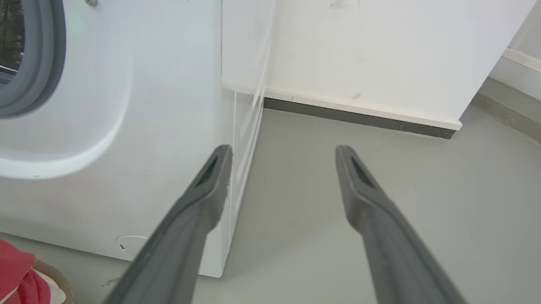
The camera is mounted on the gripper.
Judging by eye, the white wall at [391, 30] is 0.698 meters from the camera.
Point [414, 196] appears at a camera distance of 0.693 meters.
Point [93, 148] sits 0.285 meters from the camera.
Measured from the camera, the closer of point [210, 34] and point [477, 164] is point [210, 34].
